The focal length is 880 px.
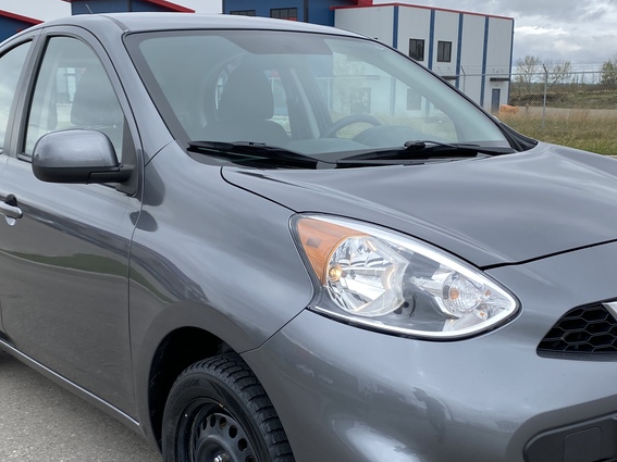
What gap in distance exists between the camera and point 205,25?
3.43 metres

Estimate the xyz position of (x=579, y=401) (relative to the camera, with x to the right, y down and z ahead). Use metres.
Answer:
(0.62, 0.39, 1.96)

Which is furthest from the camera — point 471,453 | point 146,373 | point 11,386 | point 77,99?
point 11,386

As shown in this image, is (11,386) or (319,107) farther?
(11,386)

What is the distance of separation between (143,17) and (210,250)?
4.49 feet

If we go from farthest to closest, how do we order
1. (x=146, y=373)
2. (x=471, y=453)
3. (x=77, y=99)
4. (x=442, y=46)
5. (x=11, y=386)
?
(x=442, y=46) → (x=11, y=386) → (x=77, y=99) → (x=146, y=373) → (x=471, y=453)

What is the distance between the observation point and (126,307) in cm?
273

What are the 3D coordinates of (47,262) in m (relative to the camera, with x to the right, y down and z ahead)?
(-0.94, 0.12, 3.19)

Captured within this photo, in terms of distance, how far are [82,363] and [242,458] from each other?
0.98 m

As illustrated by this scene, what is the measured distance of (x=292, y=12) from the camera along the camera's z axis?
4730 centimetres

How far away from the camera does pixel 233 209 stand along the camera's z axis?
2.43 m

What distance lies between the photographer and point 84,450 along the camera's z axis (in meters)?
3.53

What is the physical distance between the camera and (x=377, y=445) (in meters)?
1.97

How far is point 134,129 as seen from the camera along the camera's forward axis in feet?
9.41

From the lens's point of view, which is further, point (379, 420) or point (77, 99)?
point (77, 99)

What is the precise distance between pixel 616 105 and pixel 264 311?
2388 cm

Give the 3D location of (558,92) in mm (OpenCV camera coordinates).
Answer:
(6919, -3805, 24403)

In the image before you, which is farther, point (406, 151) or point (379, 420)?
point (406, 151)

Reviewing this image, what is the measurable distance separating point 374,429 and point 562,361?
0.47 m

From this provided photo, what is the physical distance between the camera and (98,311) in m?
2.91

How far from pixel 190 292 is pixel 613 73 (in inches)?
882

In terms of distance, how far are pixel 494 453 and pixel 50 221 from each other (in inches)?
74.8

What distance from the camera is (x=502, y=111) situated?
27534mm
